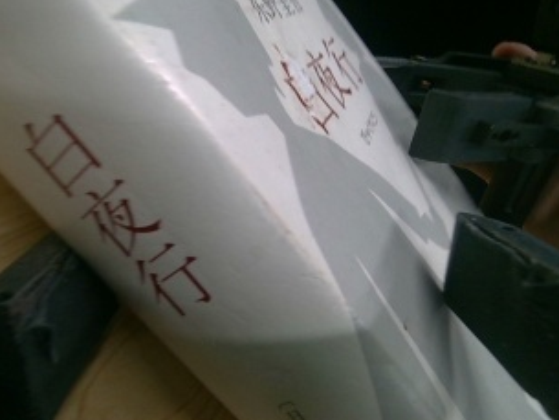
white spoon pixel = Not in this picture.
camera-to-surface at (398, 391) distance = 6.9 centimeters.
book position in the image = (217, 197)
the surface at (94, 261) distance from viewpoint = 6.4 centimeters.
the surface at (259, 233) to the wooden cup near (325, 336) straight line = No wooden cup in view.
